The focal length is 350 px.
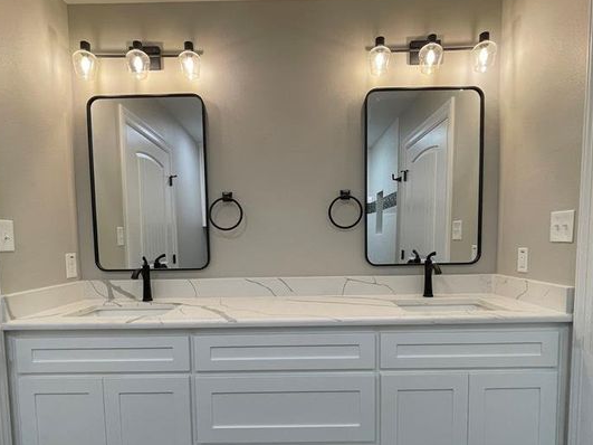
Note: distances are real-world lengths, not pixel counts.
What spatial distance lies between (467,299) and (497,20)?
4.59ft

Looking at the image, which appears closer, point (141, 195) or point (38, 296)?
point (38, 296)

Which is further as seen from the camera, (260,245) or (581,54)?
(260,245)

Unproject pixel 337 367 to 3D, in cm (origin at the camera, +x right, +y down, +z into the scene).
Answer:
(16, 57, 132)

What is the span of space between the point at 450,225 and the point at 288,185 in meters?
0.87

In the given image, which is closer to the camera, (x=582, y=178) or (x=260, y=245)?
(x=582, y=178)

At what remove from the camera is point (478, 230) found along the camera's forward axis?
73.0 inches

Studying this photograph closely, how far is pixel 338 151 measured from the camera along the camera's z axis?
6.22 feet

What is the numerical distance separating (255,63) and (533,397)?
1960 millimetres

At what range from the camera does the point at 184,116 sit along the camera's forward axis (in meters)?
1.89

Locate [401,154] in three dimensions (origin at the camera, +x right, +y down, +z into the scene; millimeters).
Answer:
(537, -331, 1875)

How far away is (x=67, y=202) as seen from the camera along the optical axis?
1.79 m

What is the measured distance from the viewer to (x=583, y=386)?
1271 millimetres

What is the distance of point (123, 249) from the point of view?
185cm

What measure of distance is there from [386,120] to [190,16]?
3.69 feet

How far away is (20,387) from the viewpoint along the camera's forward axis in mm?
1299

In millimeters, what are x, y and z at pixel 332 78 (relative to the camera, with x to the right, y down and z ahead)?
(180, -715, 1910)

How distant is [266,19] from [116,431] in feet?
6.59

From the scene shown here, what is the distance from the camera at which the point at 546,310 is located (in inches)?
55.4

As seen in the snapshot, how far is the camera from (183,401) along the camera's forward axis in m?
1.30

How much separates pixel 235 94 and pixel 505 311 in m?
1.62
